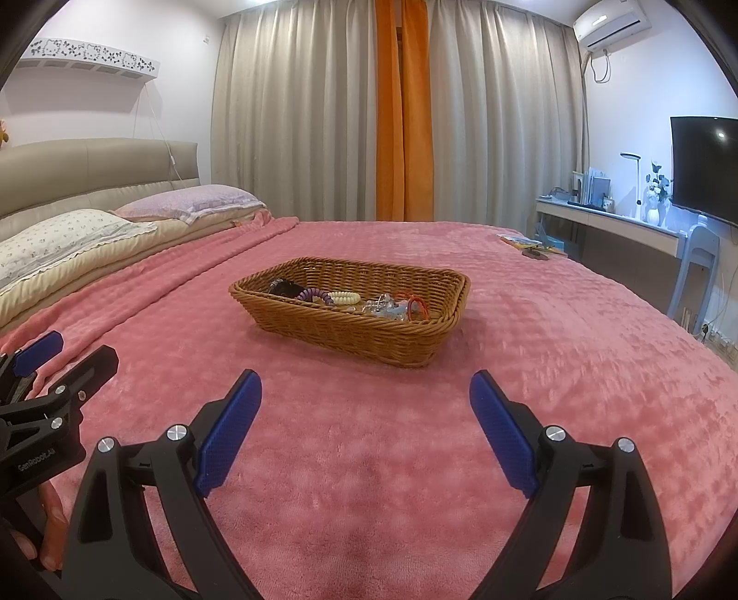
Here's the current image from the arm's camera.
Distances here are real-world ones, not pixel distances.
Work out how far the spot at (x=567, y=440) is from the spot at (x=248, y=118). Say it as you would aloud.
Two hundred fifty-one centimetres.
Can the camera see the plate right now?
No.
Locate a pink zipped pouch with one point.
Not in frame.
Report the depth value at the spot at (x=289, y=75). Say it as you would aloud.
One hundred sixty-two centimetres.
